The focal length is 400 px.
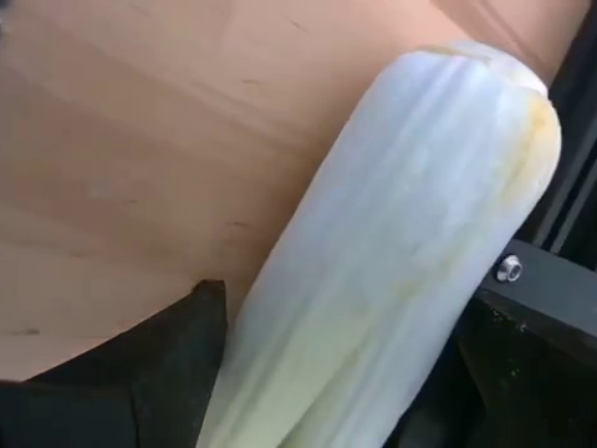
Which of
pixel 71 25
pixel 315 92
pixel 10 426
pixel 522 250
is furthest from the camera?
pixel 522 250

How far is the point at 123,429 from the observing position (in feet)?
0.184

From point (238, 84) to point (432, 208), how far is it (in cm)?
5.5

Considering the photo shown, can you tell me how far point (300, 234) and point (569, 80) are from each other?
0.399ft

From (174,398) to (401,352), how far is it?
49 millimetres

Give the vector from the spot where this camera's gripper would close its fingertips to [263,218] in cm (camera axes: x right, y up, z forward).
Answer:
(-2.3, 2.1, 0.4)

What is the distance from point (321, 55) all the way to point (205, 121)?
0.035 meters

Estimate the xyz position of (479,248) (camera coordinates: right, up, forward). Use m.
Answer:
(0.040, -0.005, 0.088)

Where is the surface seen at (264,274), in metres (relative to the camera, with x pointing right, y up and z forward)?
(-0.008, -0.012, 0.098)

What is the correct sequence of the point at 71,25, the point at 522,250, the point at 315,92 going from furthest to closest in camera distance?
the point at 522,250, the point at 315,92, the point at 71,25

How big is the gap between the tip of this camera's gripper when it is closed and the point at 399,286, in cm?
2.4

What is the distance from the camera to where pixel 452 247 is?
0.086 meters

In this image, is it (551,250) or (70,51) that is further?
(551,250)

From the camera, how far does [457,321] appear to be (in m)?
0.102

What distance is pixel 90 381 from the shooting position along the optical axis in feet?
0.186

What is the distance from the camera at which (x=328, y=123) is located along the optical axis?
11.2 cm

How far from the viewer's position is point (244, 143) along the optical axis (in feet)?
0.341

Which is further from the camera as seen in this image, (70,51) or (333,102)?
(333,102)

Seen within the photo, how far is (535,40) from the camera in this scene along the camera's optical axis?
0.137m

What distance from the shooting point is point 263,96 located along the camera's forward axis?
4.02 inches

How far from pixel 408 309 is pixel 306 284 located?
0.92 inches

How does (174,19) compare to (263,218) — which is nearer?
(174,19)

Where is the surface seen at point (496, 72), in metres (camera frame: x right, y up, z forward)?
(0.043, 0.033, 0.085)

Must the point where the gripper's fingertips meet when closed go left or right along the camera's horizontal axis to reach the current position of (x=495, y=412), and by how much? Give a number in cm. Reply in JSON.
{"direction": "right", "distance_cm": 3.0}

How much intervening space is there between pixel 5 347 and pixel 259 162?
0.245 ft

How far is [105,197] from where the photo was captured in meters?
0.093

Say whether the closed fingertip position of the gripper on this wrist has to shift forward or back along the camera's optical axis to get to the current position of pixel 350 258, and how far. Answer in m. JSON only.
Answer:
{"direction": "back", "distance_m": 0.021}
